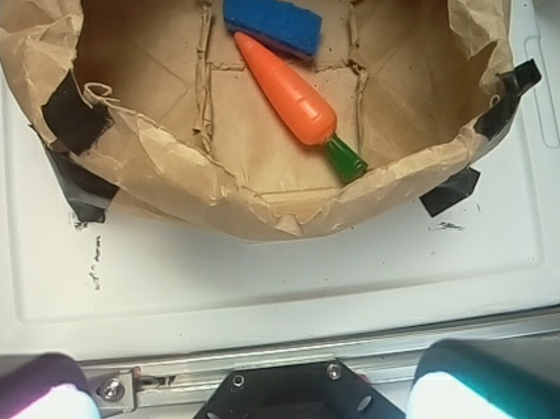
Question: Where along the depth axis is the white board near [272, 276], counting from the camera? Reply in plain English.
Answer: Maybe 285 mm.

Question: Could you estimate how far the surface at [159, 43] is from the camera? Reply in plain English.
Answer: Close to 296 mm.

Question: What's the camera's distance to the carrot near [287, 93]? Reply in plain English.
Answer: Its depth is about 282 mm.

Question: Along the viewing direction, how far away is the blue block near [272, 20]? Reply in plain English.
Answer: Estimated at 287 mm.

Question: Is the metal rail near [363, 354] less than 460 mm out from the lens? Yes or no?
Answer: Yes.

Question: How far is the surface at [362, 142] from where the picture was taken? Reply in plain English.
Answer: Roughly 291 mm from the viewpoint.

Question: How far from the camera would you say the surface at [223, 396] is? Reply in plain English.
Answer: That's 260 mm.

